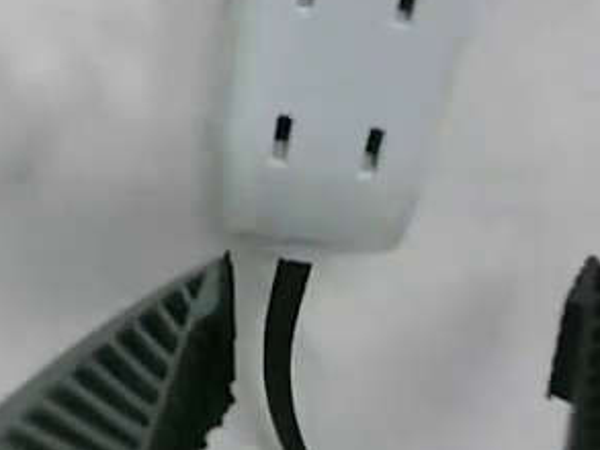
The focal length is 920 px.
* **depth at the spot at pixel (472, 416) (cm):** 18
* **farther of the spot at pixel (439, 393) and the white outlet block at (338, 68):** spot at pixel (439, 393)
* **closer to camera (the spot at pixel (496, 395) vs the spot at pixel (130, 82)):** spot at pixel (130, 82)
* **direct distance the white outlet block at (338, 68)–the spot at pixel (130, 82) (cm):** 3
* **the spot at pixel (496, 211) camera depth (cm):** 15
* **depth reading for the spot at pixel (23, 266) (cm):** 16
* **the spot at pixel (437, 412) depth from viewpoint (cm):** 17
